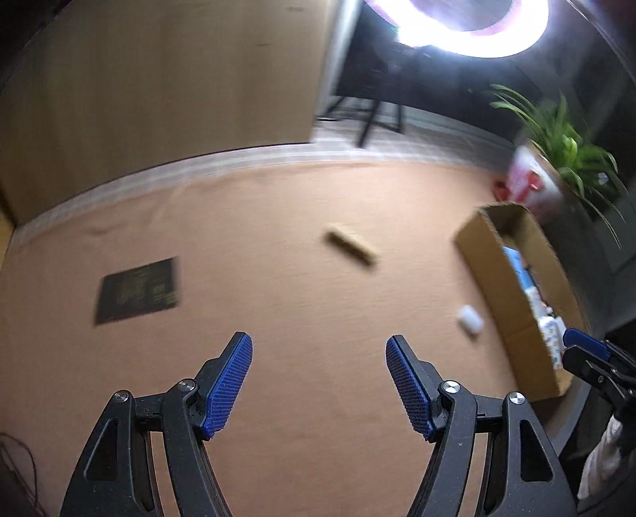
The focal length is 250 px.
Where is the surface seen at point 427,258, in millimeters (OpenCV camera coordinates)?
(126, -15, 266)

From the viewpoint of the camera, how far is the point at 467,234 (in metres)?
0.27

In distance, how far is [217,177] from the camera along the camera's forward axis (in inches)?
10.37

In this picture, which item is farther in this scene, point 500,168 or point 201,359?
point 500,168

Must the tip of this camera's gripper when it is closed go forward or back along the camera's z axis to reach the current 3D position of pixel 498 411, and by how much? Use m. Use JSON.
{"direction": "back", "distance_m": 0.072}

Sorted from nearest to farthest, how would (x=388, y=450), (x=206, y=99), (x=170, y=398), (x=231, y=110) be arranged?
(x=170, y=398), (x=388, y=450), (x=206, y=99), (x=231, y=110)

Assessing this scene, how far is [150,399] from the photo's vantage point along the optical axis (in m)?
0.06

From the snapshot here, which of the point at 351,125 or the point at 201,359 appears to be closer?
the point at 201,359

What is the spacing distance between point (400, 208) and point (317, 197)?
111mm

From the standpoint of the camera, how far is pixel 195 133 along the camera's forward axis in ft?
0.84

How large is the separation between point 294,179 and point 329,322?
0.18 m

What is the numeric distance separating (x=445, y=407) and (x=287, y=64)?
1.165 ft

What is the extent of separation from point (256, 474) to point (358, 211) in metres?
0.28

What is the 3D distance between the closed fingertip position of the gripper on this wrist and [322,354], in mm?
72

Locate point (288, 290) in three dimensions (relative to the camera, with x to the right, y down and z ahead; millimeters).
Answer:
(-27, 17, 216)

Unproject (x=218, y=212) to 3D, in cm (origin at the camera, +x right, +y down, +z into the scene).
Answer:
(-10.7, -6.2, 24.0)

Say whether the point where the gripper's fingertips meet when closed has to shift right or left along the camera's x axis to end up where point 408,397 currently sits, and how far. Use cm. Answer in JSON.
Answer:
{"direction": "right", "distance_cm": 3.6}

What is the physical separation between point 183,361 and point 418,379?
6.85 inches

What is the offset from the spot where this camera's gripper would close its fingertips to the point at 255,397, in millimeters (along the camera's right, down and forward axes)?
(-49, 63, 37)

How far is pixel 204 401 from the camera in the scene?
0.217 ft

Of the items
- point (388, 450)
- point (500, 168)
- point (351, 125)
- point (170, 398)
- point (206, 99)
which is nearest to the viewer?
point (170, 398)

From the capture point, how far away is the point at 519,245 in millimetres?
313

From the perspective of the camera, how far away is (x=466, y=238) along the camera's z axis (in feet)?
0.88

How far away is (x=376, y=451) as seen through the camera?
0.16m

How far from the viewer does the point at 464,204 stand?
0.34 m

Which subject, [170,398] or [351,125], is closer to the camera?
[170,398]

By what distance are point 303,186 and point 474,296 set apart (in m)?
0.25
